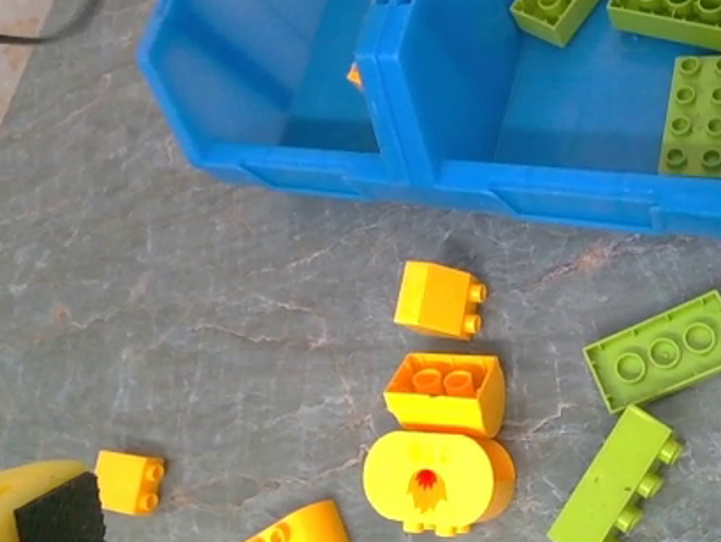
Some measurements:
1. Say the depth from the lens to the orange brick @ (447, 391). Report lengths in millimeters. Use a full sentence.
The distance from the camera to the orange brick @ (447, 391) is 322 mm.
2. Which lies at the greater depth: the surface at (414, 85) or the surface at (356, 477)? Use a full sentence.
Of the surface at (414, 85) and the surface at (356, 477), the one farther from the camera is the surface at (356, 477).
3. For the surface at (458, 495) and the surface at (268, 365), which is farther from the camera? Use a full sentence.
Between the surface at (458, 495) and the surface at (268, 365), the one lying at greater depth is the surface at (268, 365).
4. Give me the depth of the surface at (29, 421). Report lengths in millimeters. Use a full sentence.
The distance from the camera to the surface at (29, 421) comes out to 498 mm.
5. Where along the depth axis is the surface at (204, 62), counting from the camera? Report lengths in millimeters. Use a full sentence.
From the viewpoint of this photo, the surface at (204, 62) is 393 mm away.
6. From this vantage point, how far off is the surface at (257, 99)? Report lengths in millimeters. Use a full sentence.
Seen from the camera, the surface at (257, 99) lies at a depth of 430 mm.
